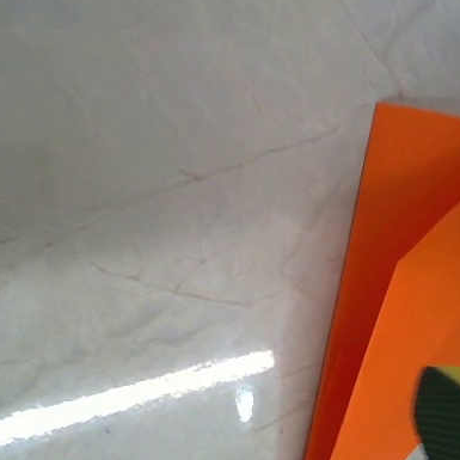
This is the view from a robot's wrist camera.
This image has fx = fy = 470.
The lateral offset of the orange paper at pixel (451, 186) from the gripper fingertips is 11cm right.
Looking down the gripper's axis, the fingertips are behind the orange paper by 12cm.
